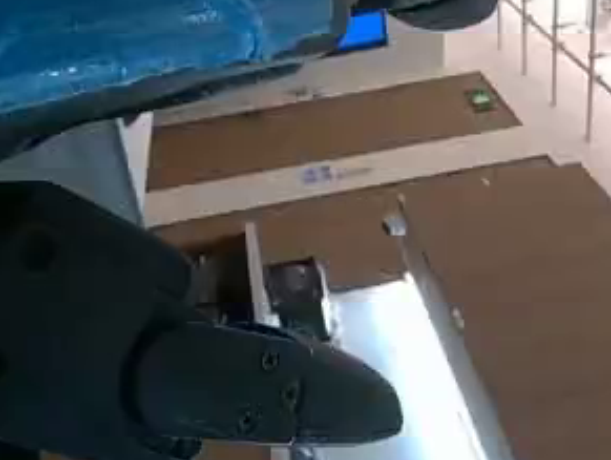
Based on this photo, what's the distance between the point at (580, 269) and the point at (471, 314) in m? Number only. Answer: 0.52
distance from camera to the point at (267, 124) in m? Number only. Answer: 4.99
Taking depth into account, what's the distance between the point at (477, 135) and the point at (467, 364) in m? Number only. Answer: 1.96
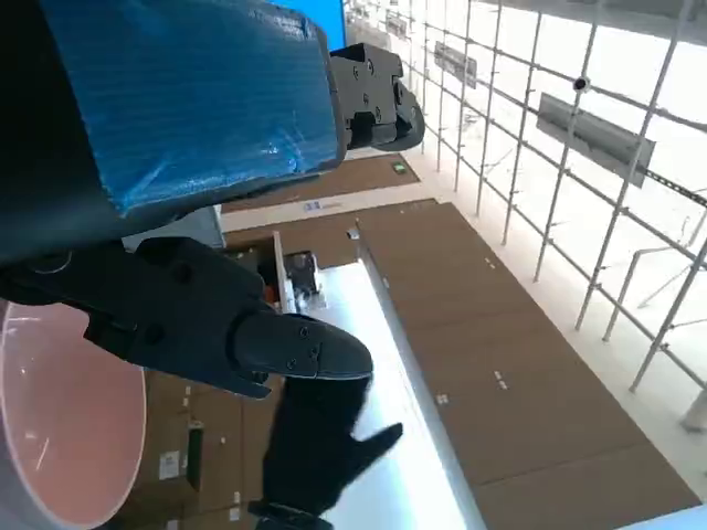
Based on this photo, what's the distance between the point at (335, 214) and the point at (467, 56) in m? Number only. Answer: 1.95
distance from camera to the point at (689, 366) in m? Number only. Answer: 2.46
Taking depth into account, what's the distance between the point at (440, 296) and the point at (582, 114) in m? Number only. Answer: 1.54
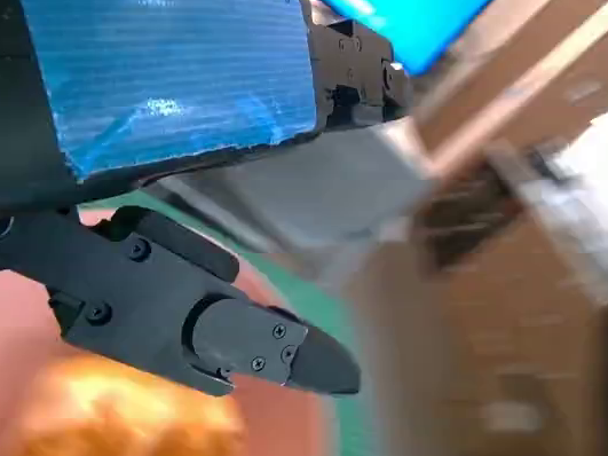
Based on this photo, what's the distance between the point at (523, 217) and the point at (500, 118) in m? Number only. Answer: 0.97
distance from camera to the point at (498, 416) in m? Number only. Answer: 2.14
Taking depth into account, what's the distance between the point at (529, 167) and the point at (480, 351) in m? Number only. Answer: 1.34
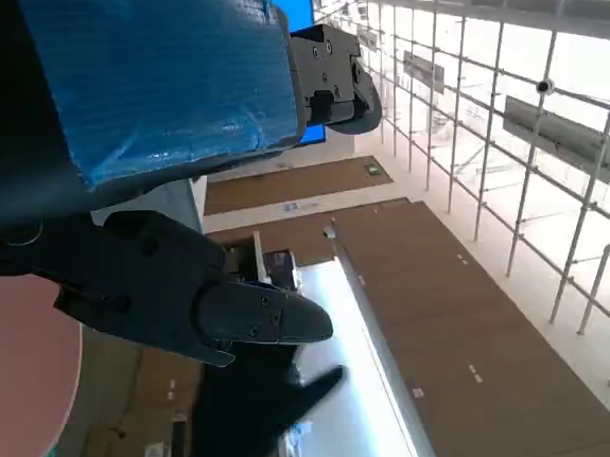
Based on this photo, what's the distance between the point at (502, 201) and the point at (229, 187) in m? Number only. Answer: 2.97
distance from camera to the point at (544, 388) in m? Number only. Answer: 2.22
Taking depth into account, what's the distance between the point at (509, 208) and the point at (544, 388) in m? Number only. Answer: 1.70
